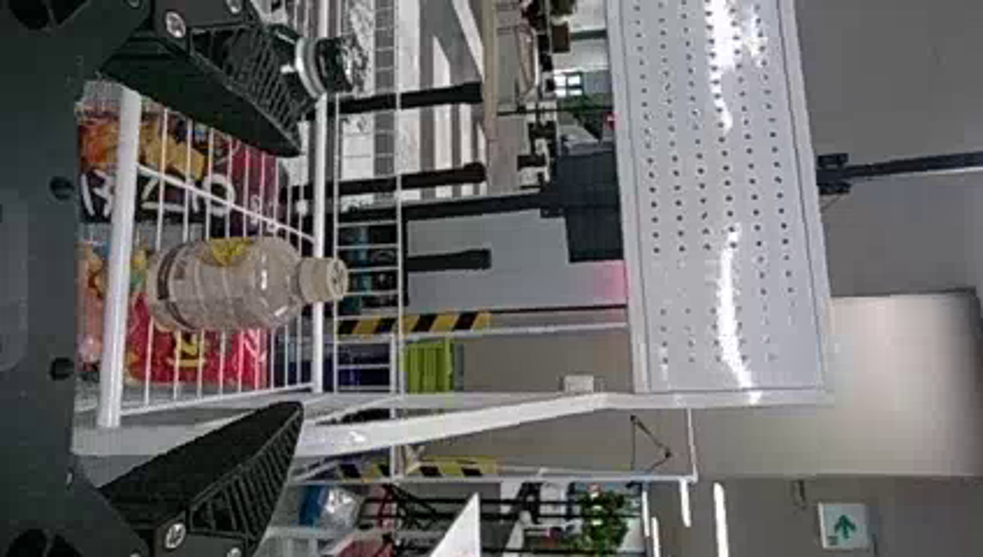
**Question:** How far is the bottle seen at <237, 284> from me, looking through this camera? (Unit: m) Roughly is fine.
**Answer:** Around 0.32 m.

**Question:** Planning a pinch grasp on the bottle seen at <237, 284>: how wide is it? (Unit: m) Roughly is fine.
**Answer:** Around 0.06 m.

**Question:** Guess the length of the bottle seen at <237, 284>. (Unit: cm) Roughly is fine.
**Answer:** Around 13 cm.

